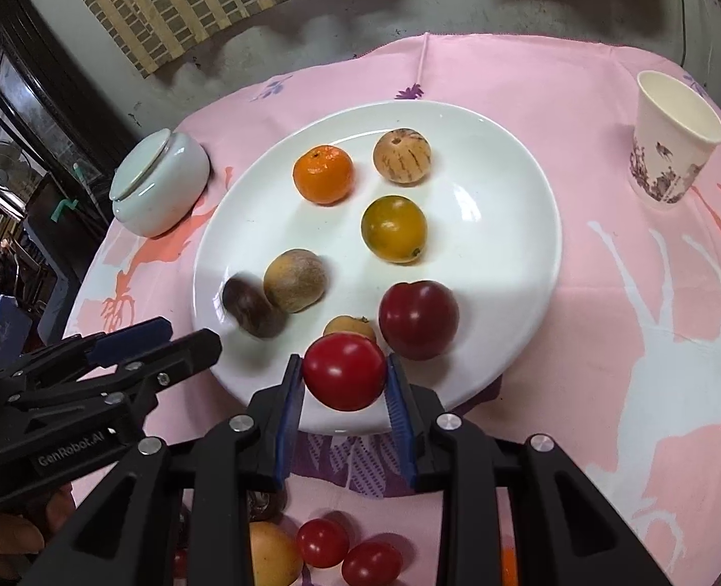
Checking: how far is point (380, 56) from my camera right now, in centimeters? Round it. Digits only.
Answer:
33
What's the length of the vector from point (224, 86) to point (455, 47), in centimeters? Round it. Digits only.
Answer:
89
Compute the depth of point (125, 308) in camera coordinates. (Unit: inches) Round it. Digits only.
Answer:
11
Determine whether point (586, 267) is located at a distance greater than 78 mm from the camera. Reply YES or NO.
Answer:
YES.
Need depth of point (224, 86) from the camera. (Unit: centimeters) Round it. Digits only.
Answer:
82
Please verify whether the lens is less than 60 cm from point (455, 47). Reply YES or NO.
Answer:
YES.
